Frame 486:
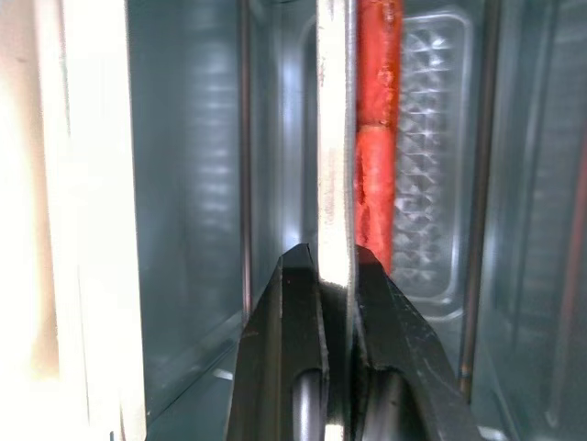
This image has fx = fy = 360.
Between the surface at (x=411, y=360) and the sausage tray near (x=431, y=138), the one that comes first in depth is the surface at (x=411, y=360).
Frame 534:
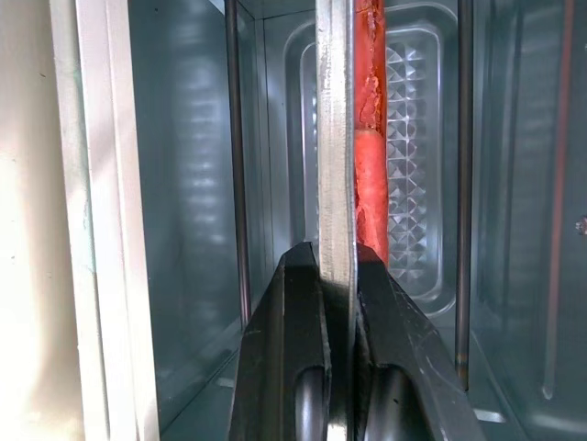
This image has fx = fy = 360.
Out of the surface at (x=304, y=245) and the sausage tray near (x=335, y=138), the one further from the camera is the surface at (x=304, y=245).
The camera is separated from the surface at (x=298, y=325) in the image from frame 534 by 6.2 centimeters.
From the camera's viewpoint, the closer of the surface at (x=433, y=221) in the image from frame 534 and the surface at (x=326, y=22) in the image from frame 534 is the surface at (x=326, y=22) in the image from frame 534.
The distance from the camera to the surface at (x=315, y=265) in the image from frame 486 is 7.8 centimeters.
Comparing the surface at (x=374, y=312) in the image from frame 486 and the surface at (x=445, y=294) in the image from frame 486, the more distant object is the surface at (x=445, y=294) in the image from frame 486.
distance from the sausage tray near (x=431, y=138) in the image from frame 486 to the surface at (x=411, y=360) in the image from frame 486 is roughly 27.5 centimeters
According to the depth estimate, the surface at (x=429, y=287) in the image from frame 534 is 32.5 centimeters from the camera.
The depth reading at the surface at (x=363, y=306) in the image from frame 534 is 6.5 centimeters.
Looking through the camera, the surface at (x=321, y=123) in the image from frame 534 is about 6.6 centimeters away.
